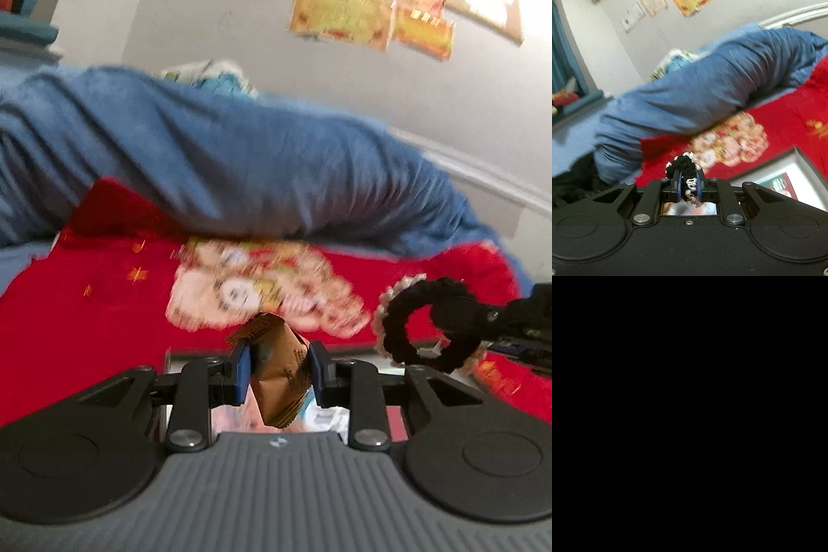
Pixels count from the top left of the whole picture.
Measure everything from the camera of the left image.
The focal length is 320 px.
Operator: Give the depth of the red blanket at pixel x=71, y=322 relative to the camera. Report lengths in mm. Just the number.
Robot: 297
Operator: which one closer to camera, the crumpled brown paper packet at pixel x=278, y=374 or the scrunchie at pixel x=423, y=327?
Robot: crumpled brown paper packet
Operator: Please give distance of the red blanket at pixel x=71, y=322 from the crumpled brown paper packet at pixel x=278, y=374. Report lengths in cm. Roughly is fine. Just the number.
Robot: 29
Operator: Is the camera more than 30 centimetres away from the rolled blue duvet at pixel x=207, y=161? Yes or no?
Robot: yes
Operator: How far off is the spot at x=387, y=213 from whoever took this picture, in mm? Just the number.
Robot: 716
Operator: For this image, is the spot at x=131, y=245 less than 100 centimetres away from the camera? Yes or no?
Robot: yes
